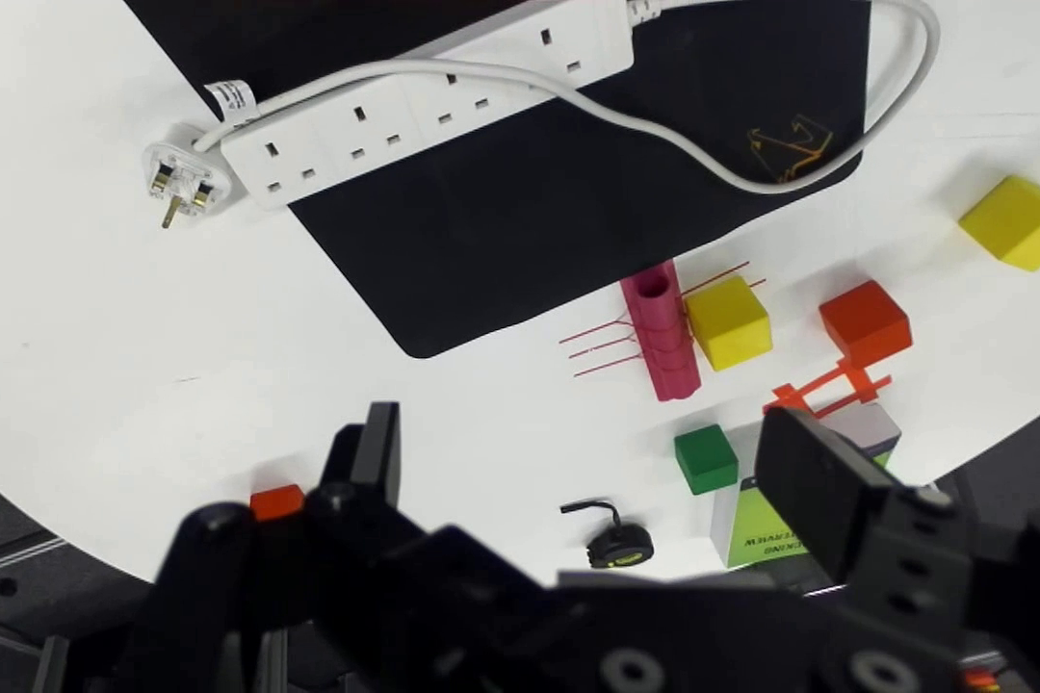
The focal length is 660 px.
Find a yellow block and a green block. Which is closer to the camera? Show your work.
Yellow block: at (728, 322), depth: about 52.5 cm
Green block: at (706, 460), depth: about 69.9 cm
Compare the depths: 52.5 < 69.9
Closer: yellow block
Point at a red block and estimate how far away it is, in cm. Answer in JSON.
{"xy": [868, 324], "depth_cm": 56.3}
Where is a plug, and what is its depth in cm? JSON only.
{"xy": [188, 181], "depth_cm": 38.1}
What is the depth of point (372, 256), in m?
0.47
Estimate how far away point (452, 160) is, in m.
0.42
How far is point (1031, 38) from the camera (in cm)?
43.0
